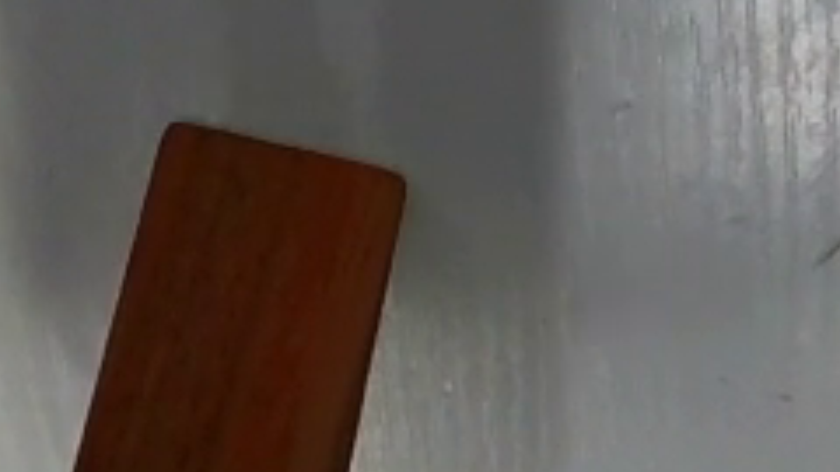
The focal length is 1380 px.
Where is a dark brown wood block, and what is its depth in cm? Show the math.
Position in the image: (225, 407)
Edges: (101, 366), (354, 423)
Apparent size = sqrt((354 - 101)^2 + (423 - 366)^2) = 259 px
Actual size: about 2.9 cm
Depth = focal length * actual size / apparent size = 1380 * 2.9 / 259 = 15.5 cm
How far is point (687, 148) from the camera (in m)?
0.16
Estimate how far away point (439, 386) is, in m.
0.18
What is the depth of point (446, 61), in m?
0.16
